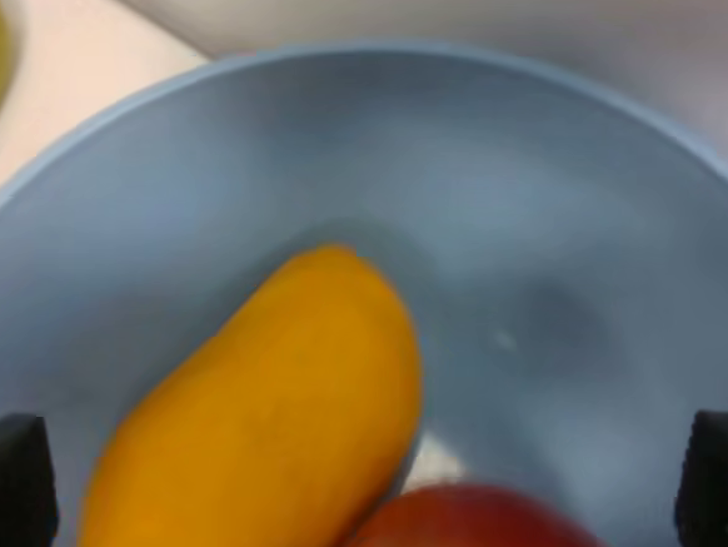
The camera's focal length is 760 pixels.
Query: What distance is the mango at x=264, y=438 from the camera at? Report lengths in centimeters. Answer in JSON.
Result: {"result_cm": 16.7}
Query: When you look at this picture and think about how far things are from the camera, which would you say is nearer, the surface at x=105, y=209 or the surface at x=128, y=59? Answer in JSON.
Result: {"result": "surface at x=105, y=209"}
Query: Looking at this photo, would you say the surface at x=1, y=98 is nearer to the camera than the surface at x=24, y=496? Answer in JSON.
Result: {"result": false}
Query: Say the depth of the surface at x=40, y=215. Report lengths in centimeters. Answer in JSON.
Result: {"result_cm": 17.7}
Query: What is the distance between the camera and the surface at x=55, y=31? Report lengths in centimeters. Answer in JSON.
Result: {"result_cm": 30.1}
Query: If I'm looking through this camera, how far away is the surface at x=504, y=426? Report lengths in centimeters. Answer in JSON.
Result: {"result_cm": 22.0}
